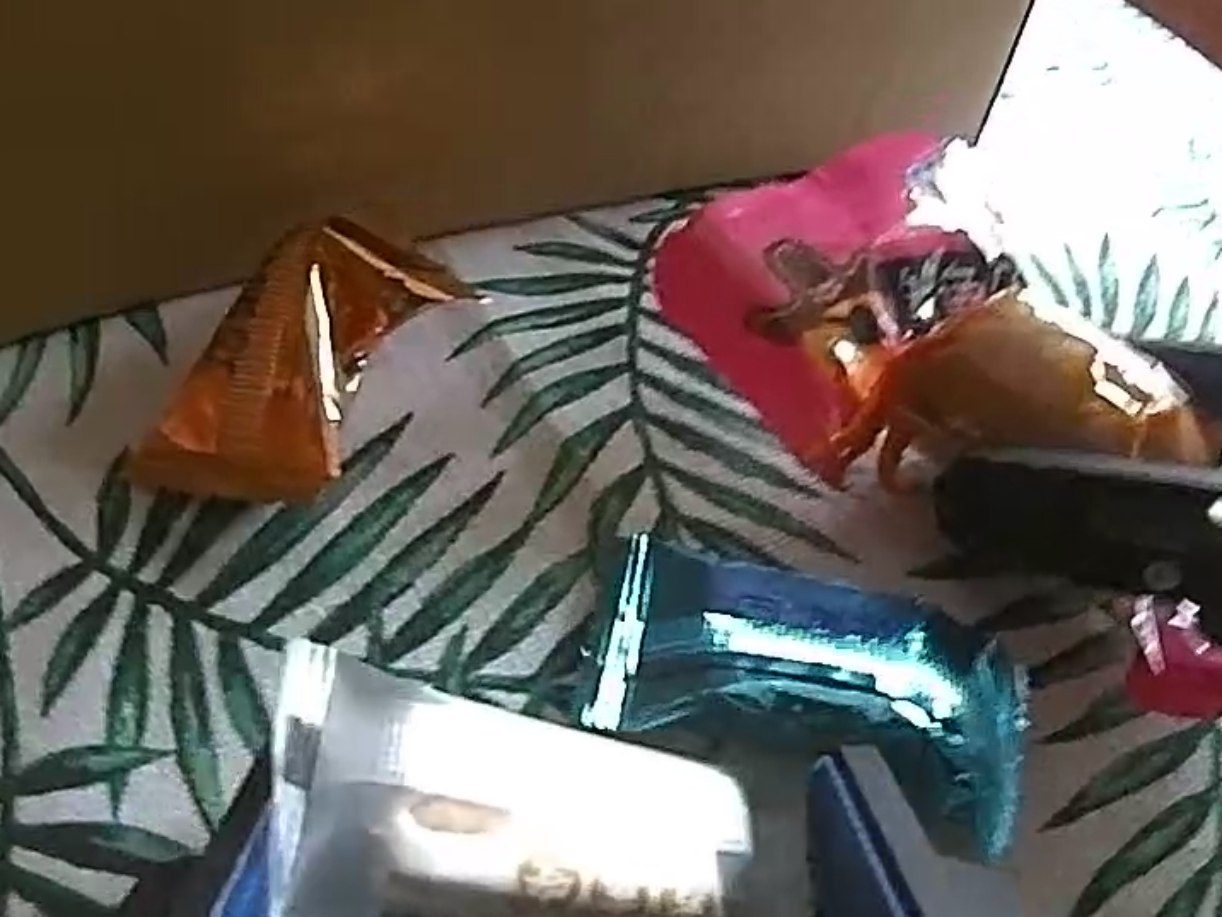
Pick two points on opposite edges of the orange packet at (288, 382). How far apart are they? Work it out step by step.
Real size ~ 4.8 cm
Opposite edges: (206, 497), (390, 242)
Size in pixels = sqrt((390 - 206)**2 + (497 - 242)**2) = 314 px
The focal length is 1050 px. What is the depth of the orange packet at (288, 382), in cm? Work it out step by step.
Distance = focal length * real size / size in pixels = 1050 * 4.8 / 314 = 16.1 cm
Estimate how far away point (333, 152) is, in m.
0.171
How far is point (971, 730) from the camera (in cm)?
12.4
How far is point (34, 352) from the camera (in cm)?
16.8
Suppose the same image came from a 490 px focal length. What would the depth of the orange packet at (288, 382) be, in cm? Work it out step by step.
Distance = focal length * real size / size in pixels = 490 * 4.8 / 314 = 7.5 cm
